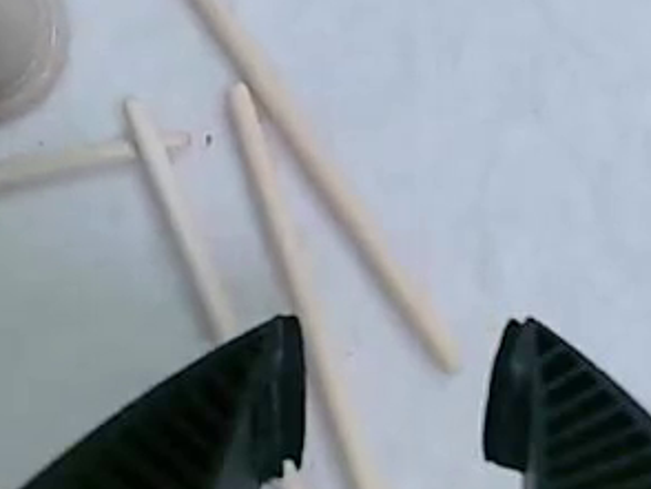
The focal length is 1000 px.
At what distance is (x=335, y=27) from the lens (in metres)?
0.227

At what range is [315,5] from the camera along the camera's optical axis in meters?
0.229

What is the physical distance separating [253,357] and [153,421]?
0.061 feet

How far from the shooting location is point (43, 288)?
0.750ft

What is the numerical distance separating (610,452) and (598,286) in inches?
3.98

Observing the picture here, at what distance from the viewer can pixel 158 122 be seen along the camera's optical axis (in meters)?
0.231

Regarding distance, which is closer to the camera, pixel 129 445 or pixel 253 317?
pixel 129 445

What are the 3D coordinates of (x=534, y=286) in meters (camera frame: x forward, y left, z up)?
(0.207, -0.044, -0.009)

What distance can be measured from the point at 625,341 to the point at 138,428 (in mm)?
121

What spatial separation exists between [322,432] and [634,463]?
111 millimetres

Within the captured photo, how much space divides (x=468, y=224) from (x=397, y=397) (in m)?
0.040

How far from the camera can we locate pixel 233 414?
0.118 meters

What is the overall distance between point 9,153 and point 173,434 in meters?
0.143

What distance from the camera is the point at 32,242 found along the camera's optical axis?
0.759 feet

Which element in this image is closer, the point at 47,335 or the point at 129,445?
the point at 129,445

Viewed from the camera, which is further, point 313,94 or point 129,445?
point 313,94

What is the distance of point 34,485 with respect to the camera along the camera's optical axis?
103mm

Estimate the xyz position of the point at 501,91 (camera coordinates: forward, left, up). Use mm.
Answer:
(217, -39, 33)

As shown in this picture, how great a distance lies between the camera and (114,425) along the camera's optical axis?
0.113 m

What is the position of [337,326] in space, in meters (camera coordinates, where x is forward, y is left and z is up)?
(0.214, -0.003, -0.018)

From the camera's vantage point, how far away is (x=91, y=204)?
23.0cm
